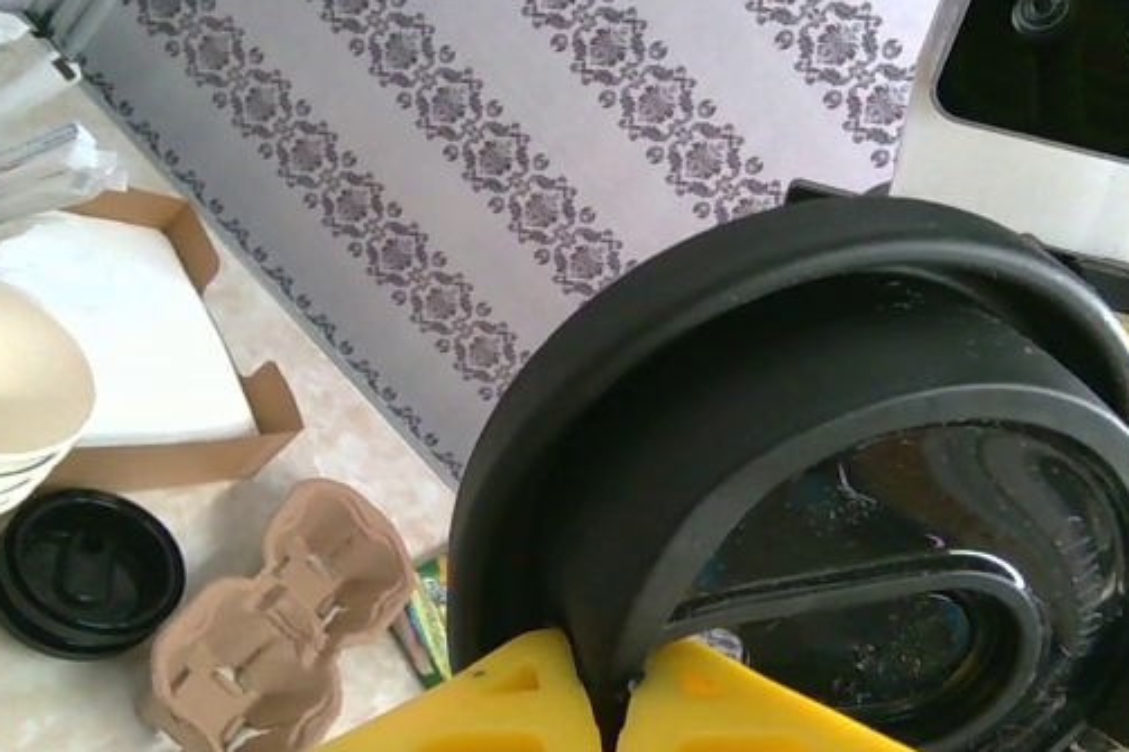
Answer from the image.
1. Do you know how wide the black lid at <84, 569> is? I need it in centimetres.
8.5 centimetres
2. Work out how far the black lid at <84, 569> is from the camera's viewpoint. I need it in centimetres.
45.4 centimetres
